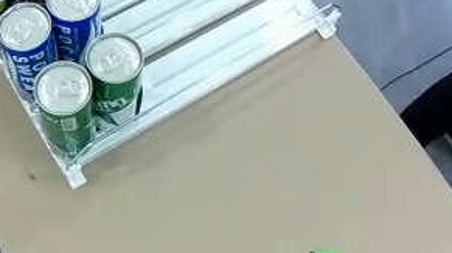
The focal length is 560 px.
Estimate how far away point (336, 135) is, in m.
0.63
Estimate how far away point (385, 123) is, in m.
0.64
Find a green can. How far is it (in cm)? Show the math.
Position in the image: (112, 58)
Opposite edges: (94, 82), (140, 74)
Size in the image = sqrt((140 - 94)^2 + (82 - 74)^2) = 47 px
Real size ≈ 4.2 cm
Depth = focal length * real size / size in the image = 560 * 4.2 / 47 = 50.0 cm
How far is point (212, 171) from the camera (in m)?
0.61
